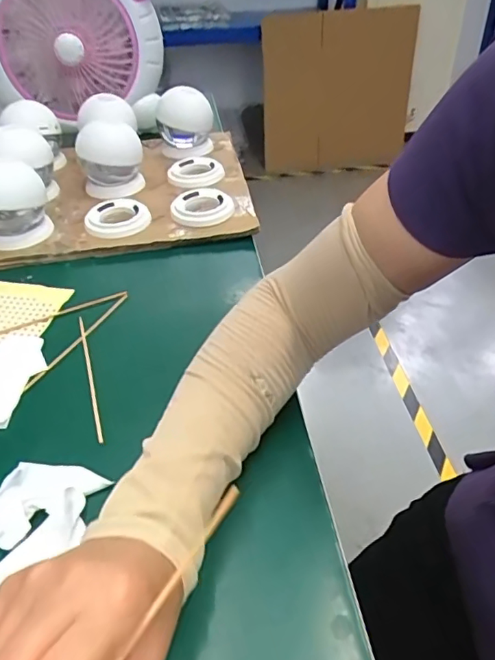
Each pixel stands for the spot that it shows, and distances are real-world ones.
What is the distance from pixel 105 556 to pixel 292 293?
20.8 centimetres

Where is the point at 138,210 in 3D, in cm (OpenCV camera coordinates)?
(-12.4, -13.7, 60.2)

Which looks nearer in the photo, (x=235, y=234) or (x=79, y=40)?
(x=235, y=234)

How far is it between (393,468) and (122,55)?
120.8 cm

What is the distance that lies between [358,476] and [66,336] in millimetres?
1173

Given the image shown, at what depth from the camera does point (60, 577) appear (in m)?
0.20

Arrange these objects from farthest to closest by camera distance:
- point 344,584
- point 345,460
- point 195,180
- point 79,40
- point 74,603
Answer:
1. point 345,460
2. point 79,40
3. point 195,180
4. point 344,584
5. point 74,603

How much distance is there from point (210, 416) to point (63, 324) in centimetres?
22.9

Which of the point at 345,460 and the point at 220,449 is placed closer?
the point at 220,449

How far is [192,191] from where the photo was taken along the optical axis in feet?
2.12

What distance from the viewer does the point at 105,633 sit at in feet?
0.61

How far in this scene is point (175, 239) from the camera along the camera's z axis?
1.900ft

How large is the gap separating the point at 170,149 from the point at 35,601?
2.156 ft

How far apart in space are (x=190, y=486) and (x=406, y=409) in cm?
131.7

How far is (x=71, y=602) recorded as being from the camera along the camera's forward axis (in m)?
0.19

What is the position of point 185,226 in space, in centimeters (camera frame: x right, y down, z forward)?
(-6.9, -11.6, 58.7)

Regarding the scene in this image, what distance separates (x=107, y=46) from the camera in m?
0.77

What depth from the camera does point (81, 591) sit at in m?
0.20

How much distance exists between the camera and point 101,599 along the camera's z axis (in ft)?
0.64

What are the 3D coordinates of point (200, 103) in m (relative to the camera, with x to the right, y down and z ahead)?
(-0.069, -0.331, 0.767)

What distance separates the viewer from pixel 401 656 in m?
0.44

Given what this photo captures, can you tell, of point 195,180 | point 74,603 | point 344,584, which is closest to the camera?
point 74,603

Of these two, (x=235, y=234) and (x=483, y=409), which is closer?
(x=235, y=234)
